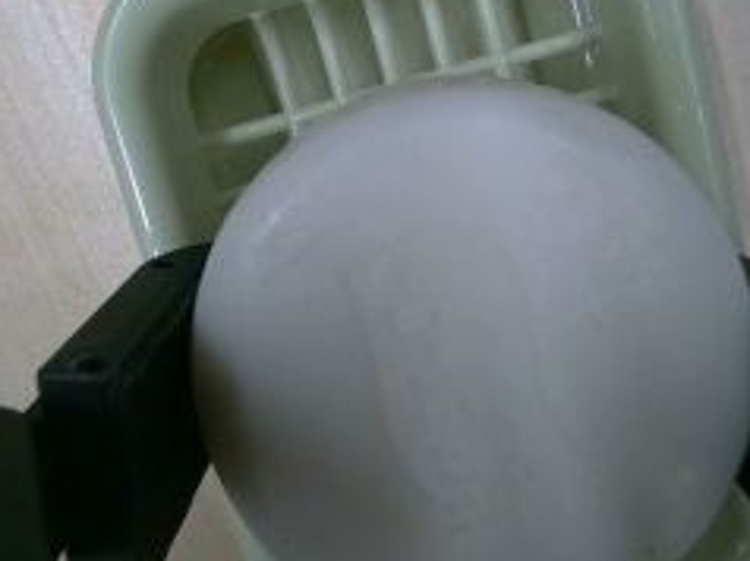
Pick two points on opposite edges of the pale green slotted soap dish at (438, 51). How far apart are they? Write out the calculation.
Actual size ≈ 8.3 cm
Endpoints: (95, 63), (696, 43)
Size in the image = sqrt((696 - 95)^2 + (63 - 43)^2) = 601 px
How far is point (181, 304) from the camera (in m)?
0.079
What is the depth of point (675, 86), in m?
0.093
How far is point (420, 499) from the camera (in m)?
0.071
